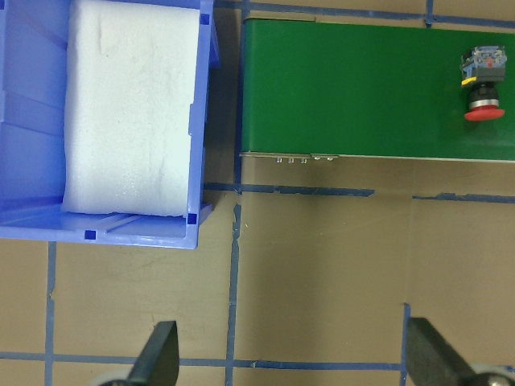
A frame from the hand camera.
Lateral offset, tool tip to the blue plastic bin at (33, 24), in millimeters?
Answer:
250mm left
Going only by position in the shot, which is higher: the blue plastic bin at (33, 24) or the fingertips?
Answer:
the blue plastic bin at (33, 24)
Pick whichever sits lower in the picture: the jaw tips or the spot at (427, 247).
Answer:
the jaw tips
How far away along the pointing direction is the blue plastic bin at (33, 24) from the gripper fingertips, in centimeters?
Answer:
24.9cm
